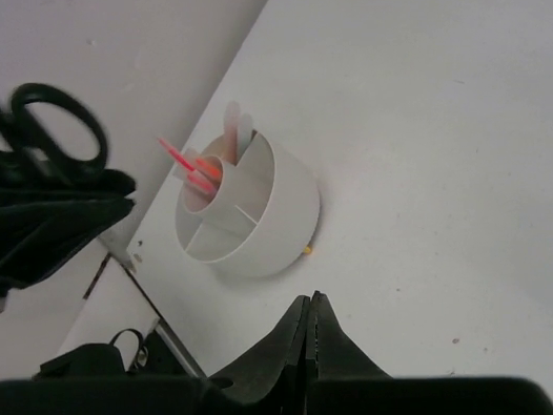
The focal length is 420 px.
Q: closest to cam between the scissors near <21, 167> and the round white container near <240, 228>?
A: scissors
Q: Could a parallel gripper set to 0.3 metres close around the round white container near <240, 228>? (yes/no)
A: Yes.
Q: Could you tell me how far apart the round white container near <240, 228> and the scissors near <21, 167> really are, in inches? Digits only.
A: 9
